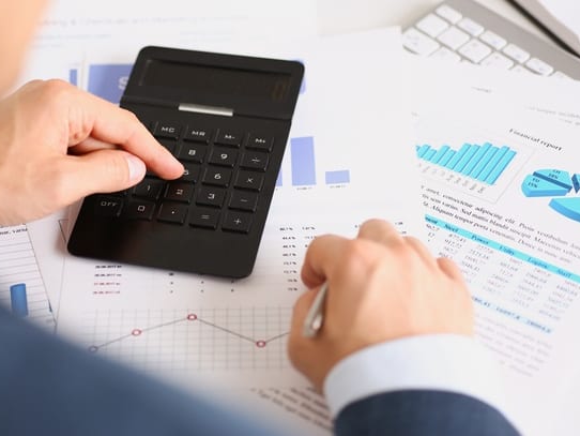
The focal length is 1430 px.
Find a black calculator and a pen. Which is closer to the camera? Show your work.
Black calculator: pixel (212, 156), depth ≈ 84.1 cm
Pen: pixel (315, 314), depth ≈ 71.8 cm
Compare the depths: 71.8 < 84.1
Closer: pen
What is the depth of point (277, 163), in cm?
83.4
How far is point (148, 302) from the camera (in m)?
0.790
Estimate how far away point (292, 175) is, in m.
0.846
